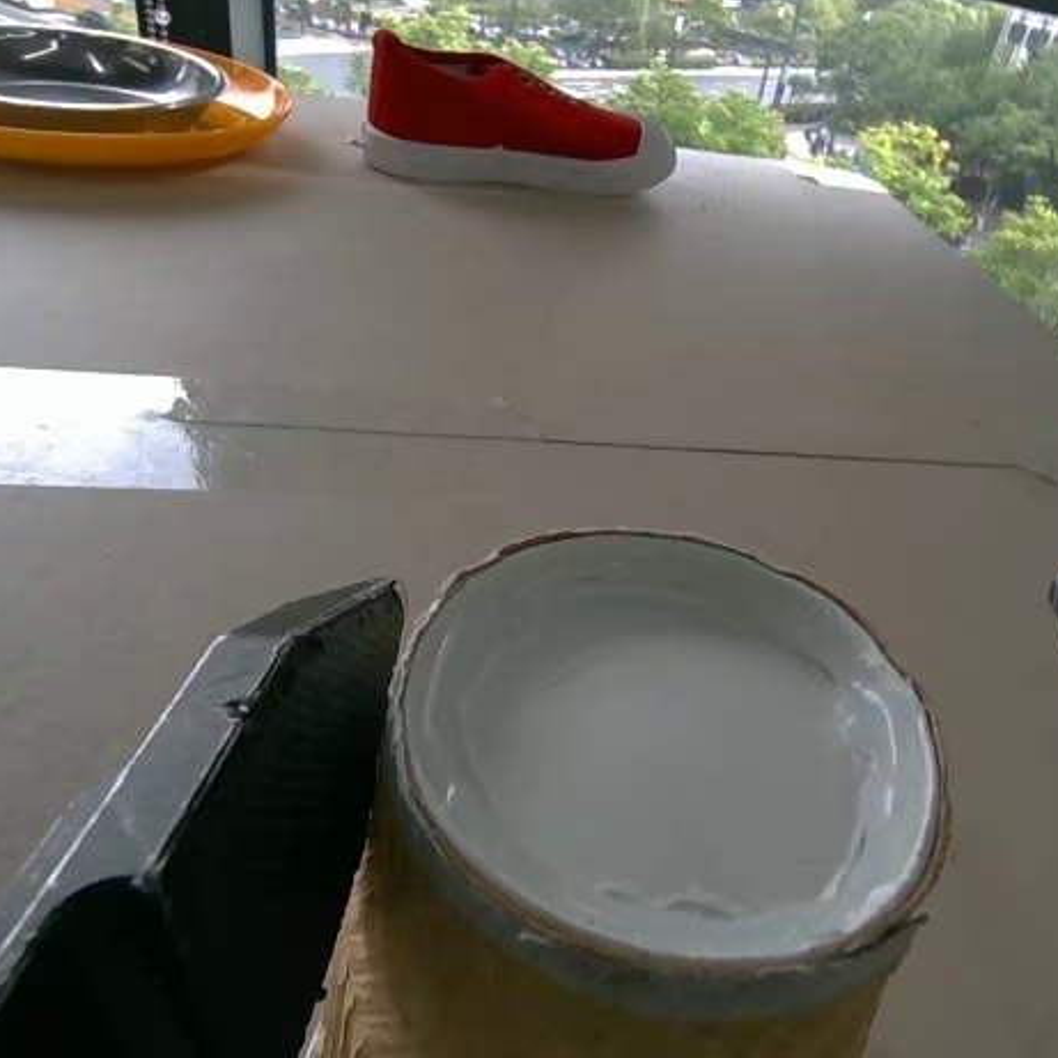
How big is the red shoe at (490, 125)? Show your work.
True span ≈ 17.6 cm
Edges: (370, 98), (672, 167)
Span in the image = √((672 − 370)² + (167 − 98)²) = 310 px
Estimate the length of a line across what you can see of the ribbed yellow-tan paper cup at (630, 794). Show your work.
True span ≈ 4.7 cm
Edges: (379, 794), (944, 794)
Span in the image = 944 − 379 = 565 px
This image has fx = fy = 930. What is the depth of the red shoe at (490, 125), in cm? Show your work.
Depth = focal length × true span ÷ span in the image = 930 × 17.6 ÷ 310 = 52.8 cm
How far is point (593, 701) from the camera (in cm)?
8.7
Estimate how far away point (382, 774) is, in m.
0.078
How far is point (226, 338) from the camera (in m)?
0.323
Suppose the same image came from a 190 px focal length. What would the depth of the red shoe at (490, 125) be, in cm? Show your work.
Depth = focal length × true span ÷ span in the image = 190 × 17.6 ÷ 310 = 10.8 cm
